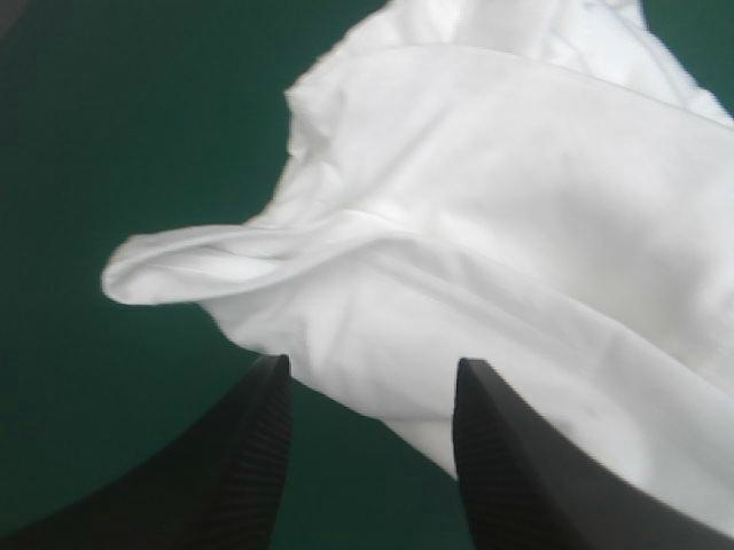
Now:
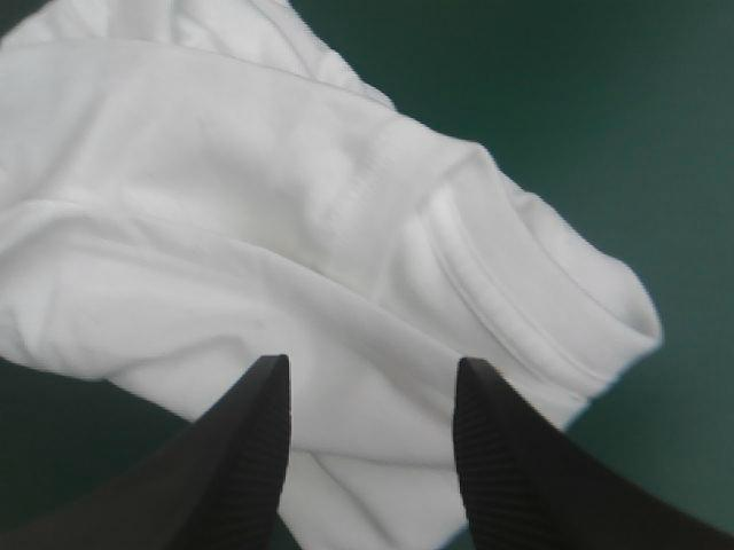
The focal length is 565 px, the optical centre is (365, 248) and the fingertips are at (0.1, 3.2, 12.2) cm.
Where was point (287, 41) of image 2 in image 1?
[664, 74]
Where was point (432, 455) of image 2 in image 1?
out of view
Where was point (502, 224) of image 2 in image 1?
out of view
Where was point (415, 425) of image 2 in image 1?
out of view
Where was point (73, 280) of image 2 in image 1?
[370, 302]
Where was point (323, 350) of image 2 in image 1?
[672, 462]
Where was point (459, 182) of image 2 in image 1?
out of view
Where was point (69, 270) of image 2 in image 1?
[367, 292]
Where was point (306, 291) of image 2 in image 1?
[673, 391]
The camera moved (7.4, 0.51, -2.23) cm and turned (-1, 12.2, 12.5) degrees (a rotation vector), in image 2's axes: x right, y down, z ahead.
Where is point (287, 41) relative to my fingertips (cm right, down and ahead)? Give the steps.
Same point in image 1: (664, 74)
Lens distortion: small
Corrected for the turn = (664, 74) rotated by (1, -12.2, -12.5) degrees = (485, 33)
Parallax in x = 485 - 287 = 198 px
Pixels from centre = 485 - 365 = 120 px
Depth = (focal length × move right - pixels from centre × move ahead) / parallax = (565 × 7.4 - 120 × (-2.23)) / 198 = (4181 - (-267.6)) / 198 = 4448.6 / 198 = 22.5 cm
Right of the camera = (x - centre x) × depth / focal length = (287 - 365) × 22.5 / 565 = -3.1 cm
Down from the camera = (y - centre y) × depth / focal length = (41 - 248) × 22.5 / 565 = -8.2 cm
Offset = (right, down, depth) - fingertips = (-3.1, -8.2, 22.5) - (0.1, 3.2, 12.2) = (-3.2, -11.4, 10.3) cm
Would the fingertips close on that exact spot? no
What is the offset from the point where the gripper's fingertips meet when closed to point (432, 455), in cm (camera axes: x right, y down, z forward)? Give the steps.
Same point in image 1: out of view, so can't triangulate
Depth ≈ 19.0 cm
Right of the camera = (x - centre x) × depth / focal length = (432 - 365) × 19.0 / 565 = 2.3 cm
Down from the camera = (y - centre y) × depth / focal length = (455 - 248) × 19.0 / 565 = 7.0 cm
Offset = (right, down, depth) - fingertips = (2.3, 7.0, 19.0) - (0.1, 3.2, 12.2) = (2.2, 3.8, 6.8) cm
Would the fingertips close on that exact spot? no
